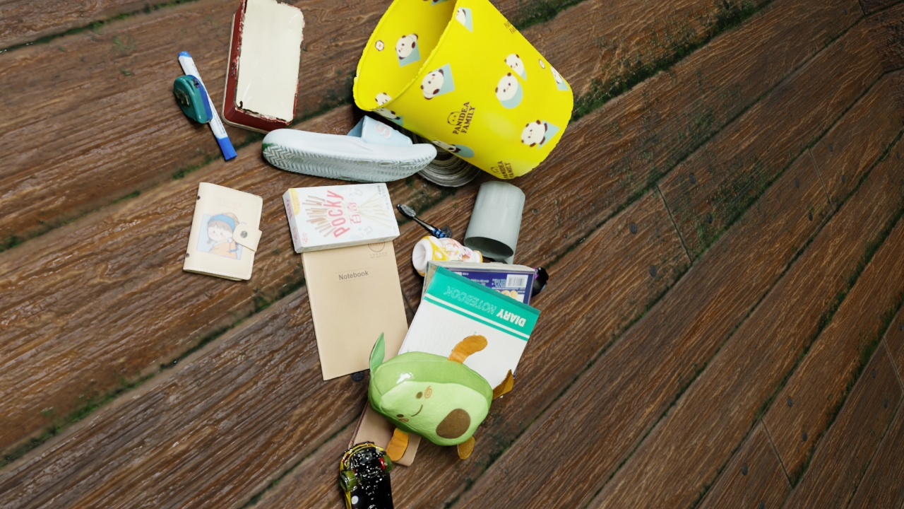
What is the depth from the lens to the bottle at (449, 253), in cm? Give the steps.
Edge pixels: (413, 267), (479, 251)
Real size across the line of sight ≈ 10.5 cm
Apparent size = √((479 − 413)² + (267 − 251)²) = 68 px
Focal length ≈ 650 px
Depth = focal length × real size / apparent size = 650 × 10.5 / 68 = 100.4 cm
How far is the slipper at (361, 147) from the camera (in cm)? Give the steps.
Edge pixels: (262, 149), (436, 149)
Real size across the line of sight ≈ 24.5 cm
Apparent size = 436 − 262 = 174 px
Depth = focal length × real size / apparent size = 650 × 24.5 / 174 = 91.5 cm
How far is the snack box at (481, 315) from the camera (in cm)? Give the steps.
Edge pixels: (420, 301), (526, 345)
Real size across the line of sight ≈ 17.6 cm
Apparent size = √((526 − 420)² + (345 − 301)²) = 115 px
Depth = focal length × real size / apparent size = 650 × 17.6 / 115 = 99.5 cm
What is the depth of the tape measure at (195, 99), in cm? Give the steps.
Edge pixels: (181, 75), (203, 123)
Real size across the line of sight ≈ 6.6 cm
Apparent size = √((203 − 181)² + (123 − 75)²) = 53 px
Depth = focal length × real size / apparent size = 650 × 6.6 / 53 = 80.9 cm
